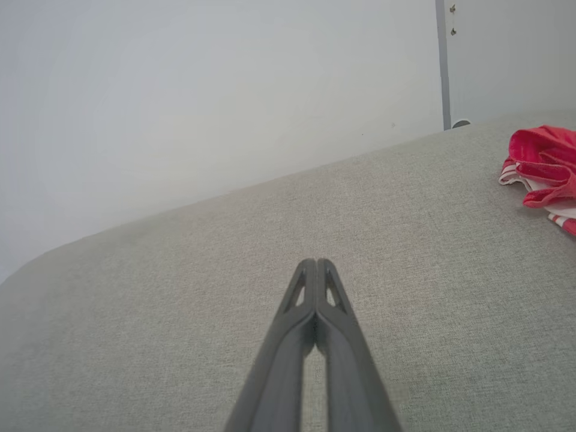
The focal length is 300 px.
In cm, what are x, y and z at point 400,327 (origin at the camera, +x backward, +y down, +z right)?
(-20.3, 7.9, 7.9)

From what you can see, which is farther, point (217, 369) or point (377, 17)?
point (377, 17)

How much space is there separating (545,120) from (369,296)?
13.93 inches

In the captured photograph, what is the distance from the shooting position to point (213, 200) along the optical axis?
48.9 cm

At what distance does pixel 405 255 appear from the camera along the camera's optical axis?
0.245m

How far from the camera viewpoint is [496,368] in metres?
0.163

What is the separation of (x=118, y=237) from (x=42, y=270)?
169 millimetres

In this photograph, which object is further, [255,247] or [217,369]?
[255,247]

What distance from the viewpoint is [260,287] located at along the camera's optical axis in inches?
11.10

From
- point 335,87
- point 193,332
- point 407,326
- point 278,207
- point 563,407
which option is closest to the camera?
point 563,407

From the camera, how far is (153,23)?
53.2cm

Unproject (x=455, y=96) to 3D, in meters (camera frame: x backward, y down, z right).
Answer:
(-0.574, -0.246, 0.343)

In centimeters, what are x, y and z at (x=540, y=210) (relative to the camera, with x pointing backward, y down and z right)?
(-22.9, -0.4, 21.3)

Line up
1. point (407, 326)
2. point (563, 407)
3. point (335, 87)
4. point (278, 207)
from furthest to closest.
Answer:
1. point (335, 87)
2. point (278, 207)
3. point (407, 326)
4. point (563, 407)

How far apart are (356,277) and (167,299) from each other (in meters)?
0.200

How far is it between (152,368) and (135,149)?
22.06 inches

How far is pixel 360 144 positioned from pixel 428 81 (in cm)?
17.8

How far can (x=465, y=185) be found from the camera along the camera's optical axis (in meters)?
0.288

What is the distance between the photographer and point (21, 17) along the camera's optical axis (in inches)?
21.07

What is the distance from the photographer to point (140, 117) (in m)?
0.645

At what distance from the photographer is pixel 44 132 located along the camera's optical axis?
26.67 inches

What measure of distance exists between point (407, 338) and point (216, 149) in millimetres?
584

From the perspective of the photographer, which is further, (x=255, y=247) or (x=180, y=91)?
(x=180, y=91)
